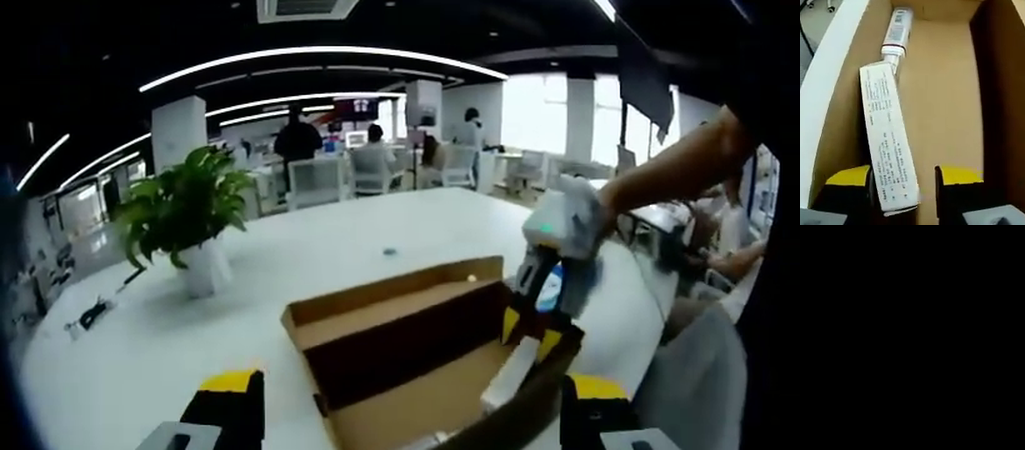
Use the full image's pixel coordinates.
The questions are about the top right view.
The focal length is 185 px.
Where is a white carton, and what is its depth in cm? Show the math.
Location: (889, 132)
Edge pixels: (868, 142), (906, 134)
Size in pixels = sqrt((906 - 868)^2 + (142 - 134)^2) = 39 px
True size ≈ 2.6 cm
Distance from the camera = focal length * true size / size in pixels = 185 * 2.6 / 39 = 12.3 cm
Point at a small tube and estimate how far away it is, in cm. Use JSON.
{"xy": [897, 29], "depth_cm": 22.8}
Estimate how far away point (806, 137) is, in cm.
19.4
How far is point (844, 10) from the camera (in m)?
0.319
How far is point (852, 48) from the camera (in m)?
0.144
